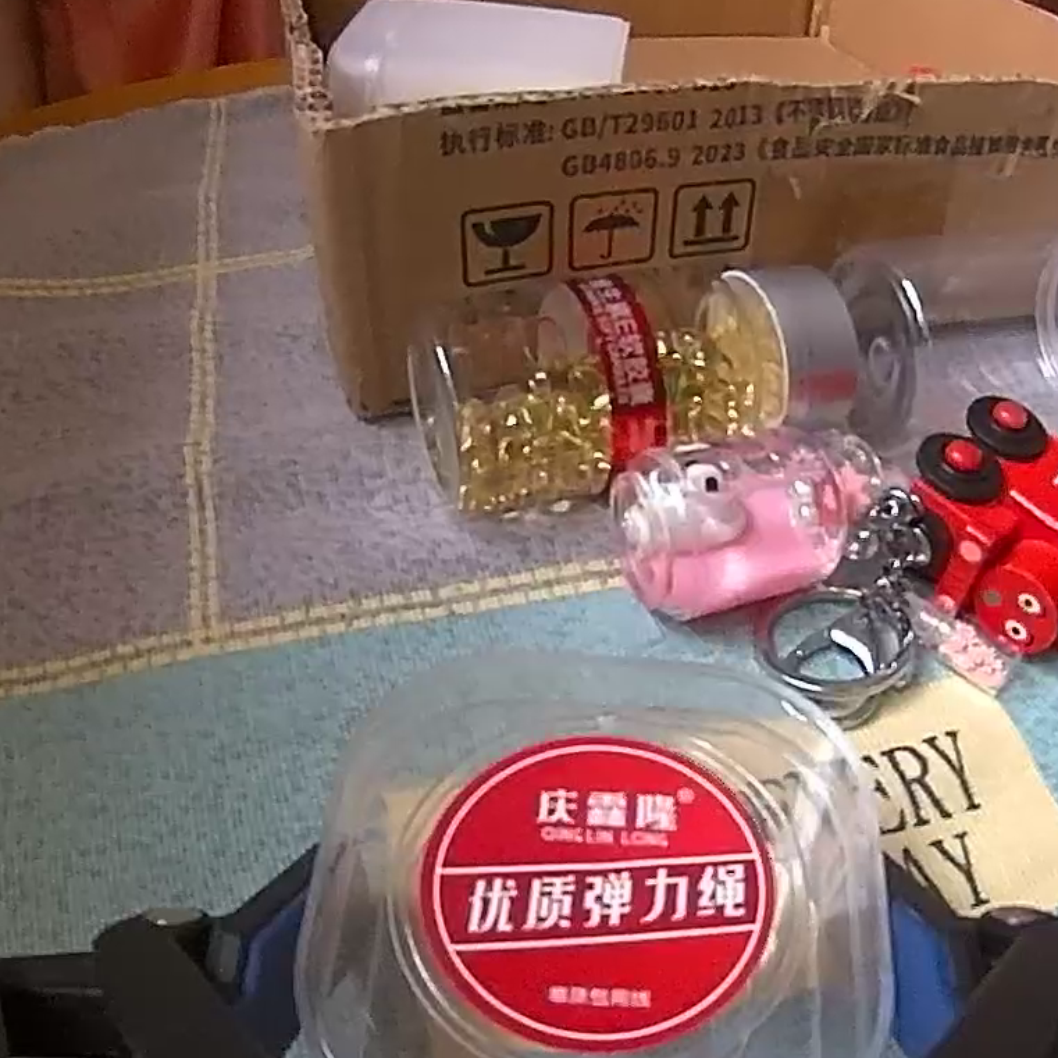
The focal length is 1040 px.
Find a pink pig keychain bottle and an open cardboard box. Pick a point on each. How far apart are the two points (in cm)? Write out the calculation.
Pink pig keychain bottle: pixel (738, 520), depth ≈ 19.4 cm
Open cardboard box: pixel (752, 159), depth ≈ 21.2 cm
Gap across the image ≈ 8.4 cm
Depth gap = 21.2 − 19.4 = 1.8 cm
Straight-line distance = √(gap across the image² + depth gap²) = √(8.4² + 1.8²) = 8.6 cm
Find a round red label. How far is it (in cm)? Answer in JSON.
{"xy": [599, 882], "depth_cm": 12.0}
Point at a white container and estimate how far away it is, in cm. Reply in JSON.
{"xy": [474, 54], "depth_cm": 25.5}
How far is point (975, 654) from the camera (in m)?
0.197
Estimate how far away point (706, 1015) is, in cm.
11.0
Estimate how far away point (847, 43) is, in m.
0.409
